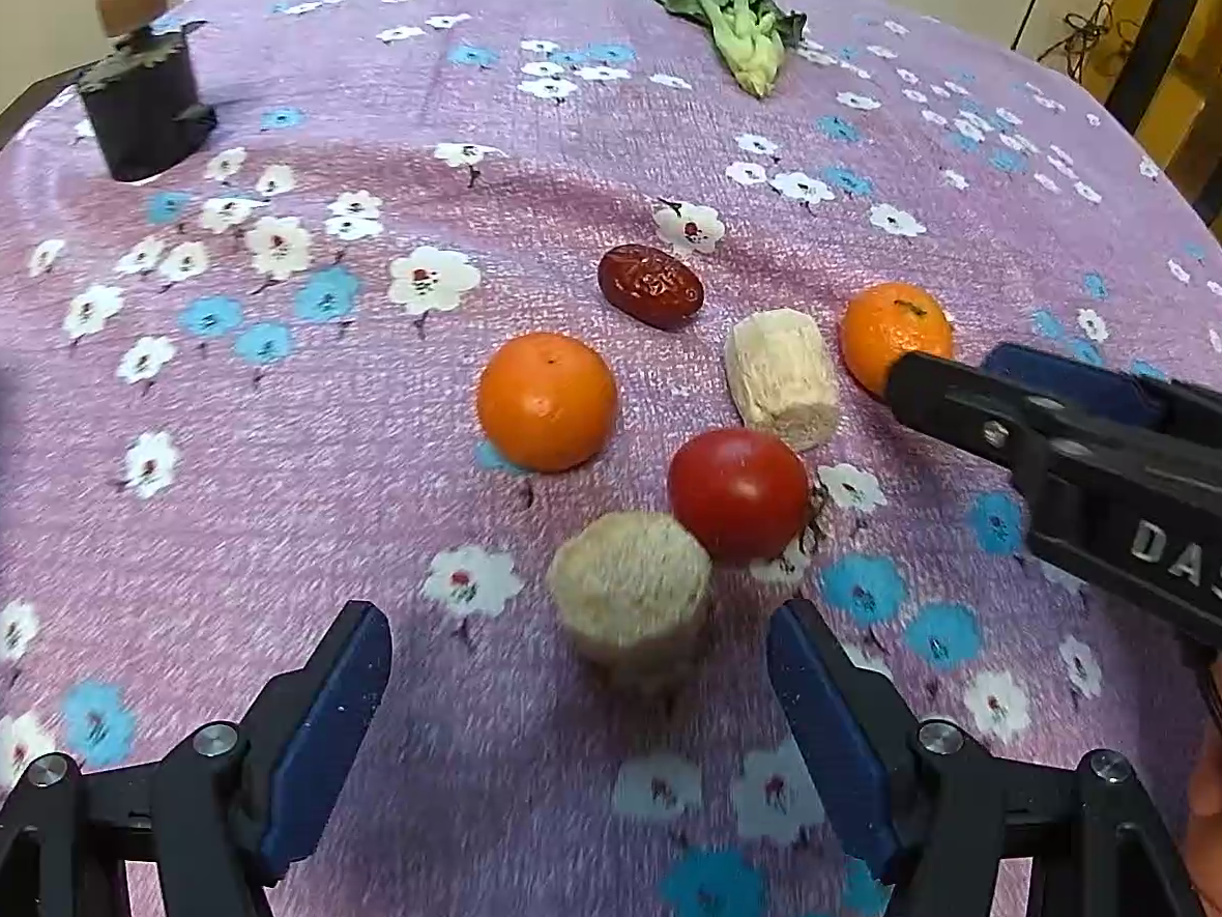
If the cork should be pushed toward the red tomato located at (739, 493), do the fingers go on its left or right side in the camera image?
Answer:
Left.
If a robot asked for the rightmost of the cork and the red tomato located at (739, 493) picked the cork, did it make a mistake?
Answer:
Yes.
